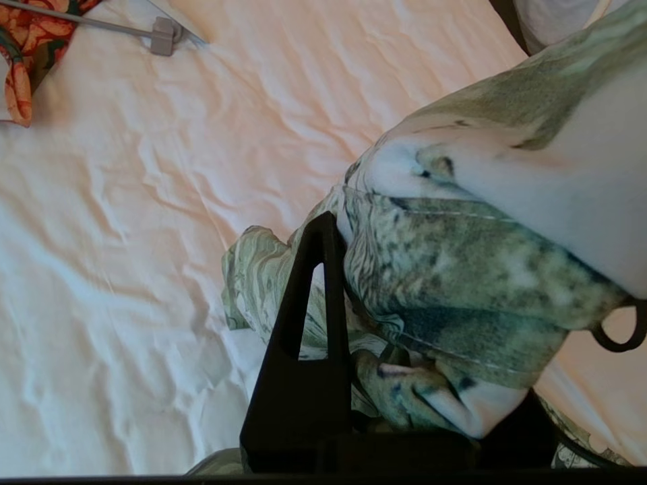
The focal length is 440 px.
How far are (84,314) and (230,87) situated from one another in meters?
0.348

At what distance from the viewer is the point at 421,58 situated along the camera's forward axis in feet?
2.211

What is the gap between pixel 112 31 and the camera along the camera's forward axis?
1.994ft

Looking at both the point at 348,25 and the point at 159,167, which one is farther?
the point at 348,25

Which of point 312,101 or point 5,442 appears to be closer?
point 5,442

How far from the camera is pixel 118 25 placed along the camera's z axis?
608 millimetres

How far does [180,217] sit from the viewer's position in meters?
0.532

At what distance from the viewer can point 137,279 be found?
0.495 meters

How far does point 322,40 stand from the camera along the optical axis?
2.152ft

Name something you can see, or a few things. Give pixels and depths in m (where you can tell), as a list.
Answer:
- orange floral garment (27,34): 0.560 m
- shirt (464,276)

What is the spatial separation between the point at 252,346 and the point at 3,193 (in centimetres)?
33.7

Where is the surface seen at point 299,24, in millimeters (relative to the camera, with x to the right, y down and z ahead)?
(-36, -329, 660)

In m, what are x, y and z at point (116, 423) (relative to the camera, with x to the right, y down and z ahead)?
(-0.214, 0.187, 0.445)

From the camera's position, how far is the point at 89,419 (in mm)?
442

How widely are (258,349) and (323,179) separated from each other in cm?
23.3

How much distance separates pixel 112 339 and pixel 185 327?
76mm

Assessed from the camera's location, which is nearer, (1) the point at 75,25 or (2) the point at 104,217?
(2) the point at 104,217

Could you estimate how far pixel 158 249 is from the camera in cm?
51.2
